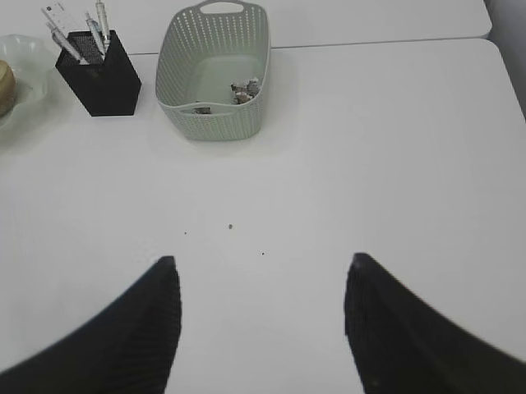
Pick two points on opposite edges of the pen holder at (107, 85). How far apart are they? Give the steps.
Real span ~ 9.3 cm
Edges: (72, 88), (128, 60)
Apparent span = sqrt((128 - 72)**2 + (88 - 60)**2) = 63 px
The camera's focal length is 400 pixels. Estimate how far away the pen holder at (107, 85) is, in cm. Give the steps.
Depth = focal length * real span / apparent span = 400 * 9.3 / 63 = 59.0 cm
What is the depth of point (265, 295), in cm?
48.3
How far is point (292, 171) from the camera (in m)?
0.57
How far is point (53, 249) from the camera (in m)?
0.54
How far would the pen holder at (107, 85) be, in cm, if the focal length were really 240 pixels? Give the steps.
Depth = focal length * real span / apparent span = 240 * 9.3 / 63 = 35.4 cm
